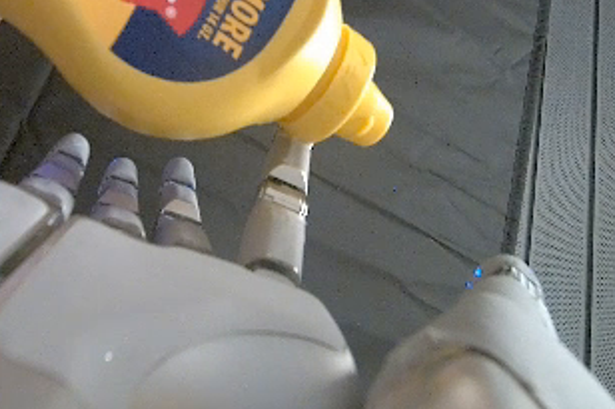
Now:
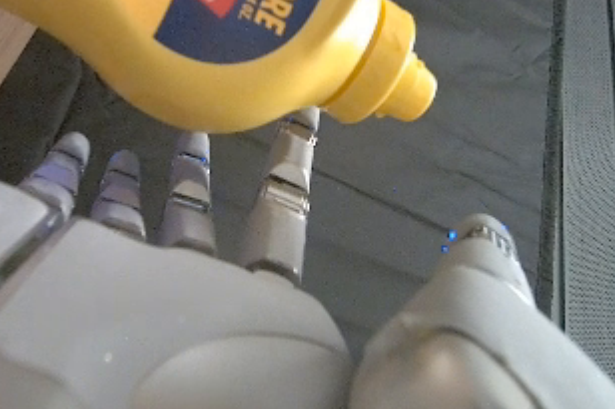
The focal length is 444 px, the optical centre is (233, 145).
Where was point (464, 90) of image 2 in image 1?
[442, 91]
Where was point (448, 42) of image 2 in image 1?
[429, 42]
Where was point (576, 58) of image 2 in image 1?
[559, 62]
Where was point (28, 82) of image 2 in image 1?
[4, 57]
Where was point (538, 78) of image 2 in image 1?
[515, 83]
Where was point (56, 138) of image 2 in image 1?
[30, 115]
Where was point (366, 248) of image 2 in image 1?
[333, 240]
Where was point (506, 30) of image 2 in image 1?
[489, 33]
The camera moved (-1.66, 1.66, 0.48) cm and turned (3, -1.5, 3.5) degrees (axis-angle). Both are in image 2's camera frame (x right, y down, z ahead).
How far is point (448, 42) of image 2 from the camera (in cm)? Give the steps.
Same point in image 1: (429, 42)
Lens distortion: small, but non-square pixels can throw off triangulation
Depth ≈ 77.3 cm
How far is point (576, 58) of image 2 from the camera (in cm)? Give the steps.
Same point in image 1: (559, 62)
Lens distortion: small, but non-square pixels can throw off triangulation
Depth ≈ 152.5 cm
